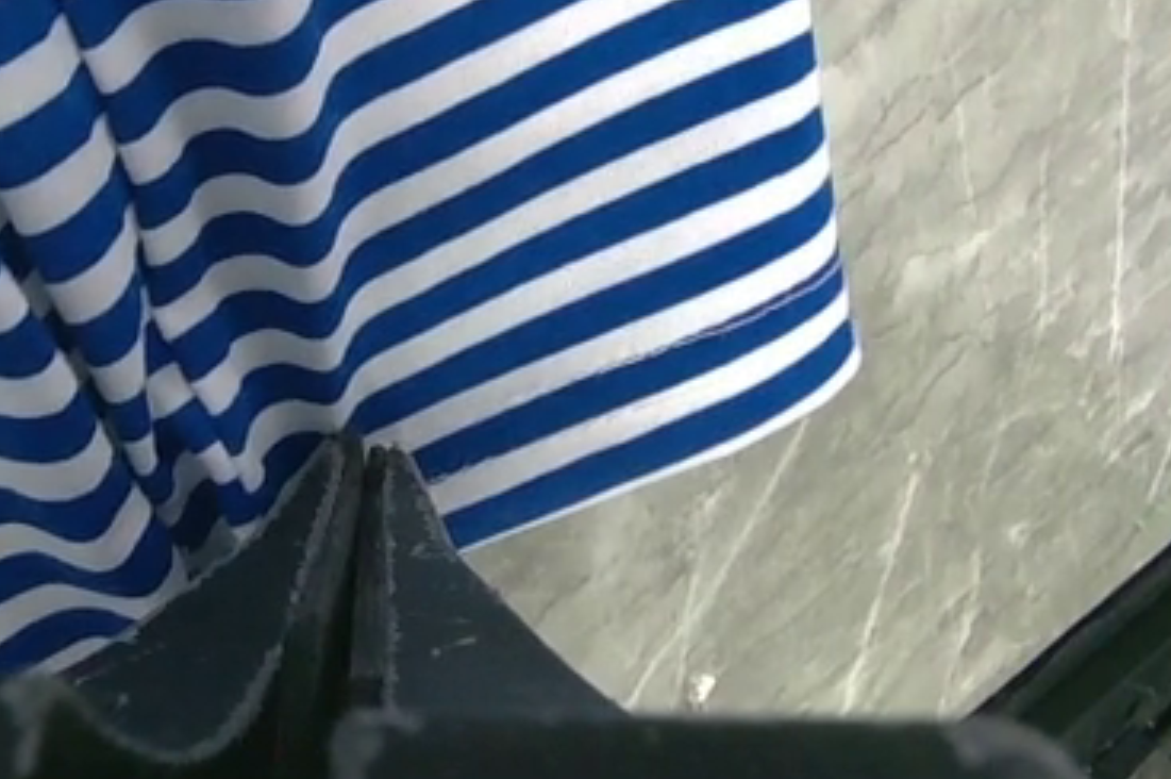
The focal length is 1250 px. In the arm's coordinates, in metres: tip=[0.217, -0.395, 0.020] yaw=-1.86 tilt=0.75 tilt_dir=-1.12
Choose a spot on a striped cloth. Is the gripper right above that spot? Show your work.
Striped cloth: pixel (49, 36)
Spot straight below the gripper: (354, 462)
Error right in the image ≈ -0.034 m
Error up in the image ≈ 0.056 m
Image right, in the arm's axes = (cos(yaw), sin(yaw)) = (cos(-1.86), sin(-1.86)) = (-0.285, -0.958)
Image up, in the arm's axes = (-sin(yaw), cos(yaw)) = (0.958, -0.285)
Move = error right · image right + error up · image up = -0.034 · (-0.285, -0.958) + 0.056 · (0.958, -0.285) = (0.063, 0.017) m
Target = tip + move = (0.217, -0.395) + (0.063, 0.017) = (0.280, -0.378) m
Distance to move = √(0.063² + 0.017²) = 0.065 m
Lined up (within 0.02 m)? 0.065 ≥ 0.02, so no
